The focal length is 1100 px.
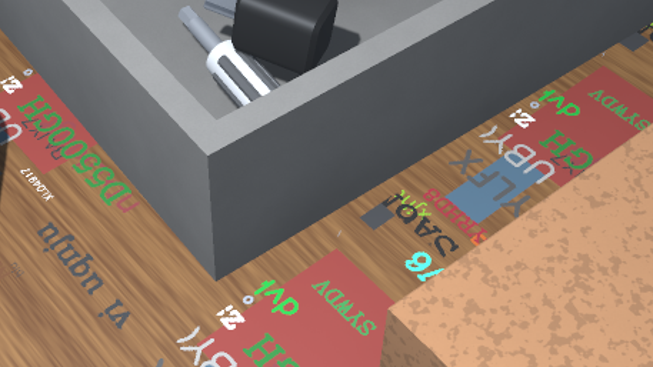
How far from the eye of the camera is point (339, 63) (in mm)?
405

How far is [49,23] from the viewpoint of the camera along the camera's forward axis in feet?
1.479

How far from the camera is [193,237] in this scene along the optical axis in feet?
1.404

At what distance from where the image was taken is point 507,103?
494 mm

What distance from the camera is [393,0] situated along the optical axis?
53.7 cm

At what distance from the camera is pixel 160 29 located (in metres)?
0.519

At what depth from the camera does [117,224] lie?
0.447 meters

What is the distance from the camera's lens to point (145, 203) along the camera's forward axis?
1.492 ft
